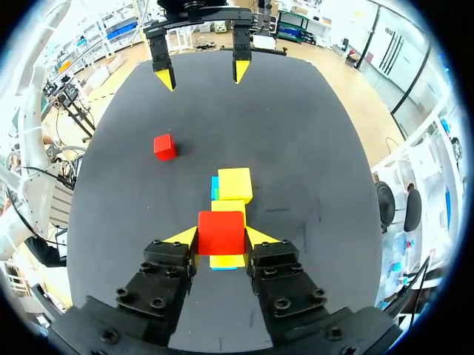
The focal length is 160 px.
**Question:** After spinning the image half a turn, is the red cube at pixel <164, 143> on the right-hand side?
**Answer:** yes

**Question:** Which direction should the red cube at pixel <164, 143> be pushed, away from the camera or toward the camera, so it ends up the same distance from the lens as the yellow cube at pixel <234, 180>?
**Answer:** toward the camera

